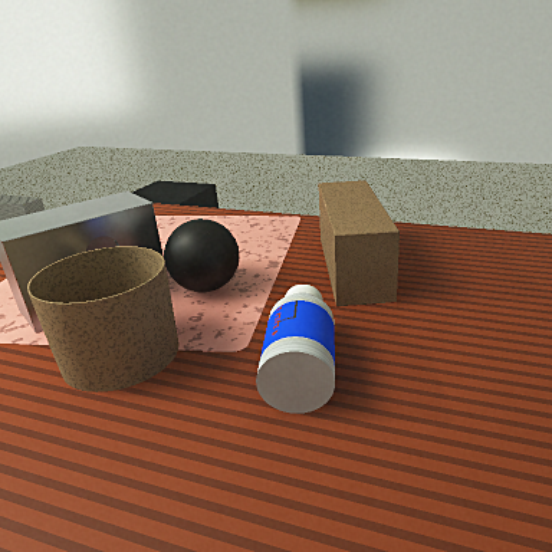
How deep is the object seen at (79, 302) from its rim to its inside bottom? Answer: 68 mm.
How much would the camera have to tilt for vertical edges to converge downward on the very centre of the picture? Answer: 63 deg.
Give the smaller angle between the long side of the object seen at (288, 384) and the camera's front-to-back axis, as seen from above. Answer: 8 deg.
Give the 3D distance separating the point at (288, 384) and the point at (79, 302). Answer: 135 mm.
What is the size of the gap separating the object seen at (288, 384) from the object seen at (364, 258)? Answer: 31 mm.
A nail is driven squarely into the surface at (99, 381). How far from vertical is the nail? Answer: 88 deg.
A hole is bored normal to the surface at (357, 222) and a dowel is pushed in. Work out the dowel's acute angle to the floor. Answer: 90 deg.
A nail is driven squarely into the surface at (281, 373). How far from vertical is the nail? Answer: 90 deg.
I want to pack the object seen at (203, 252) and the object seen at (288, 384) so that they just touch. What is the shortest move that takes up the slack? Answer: 73 mm.
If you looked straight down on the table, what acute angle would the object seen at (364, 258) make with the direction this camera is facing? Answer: 2 deg.
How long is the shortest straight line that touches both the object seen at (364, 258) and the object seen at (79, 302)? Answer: 130 mm.
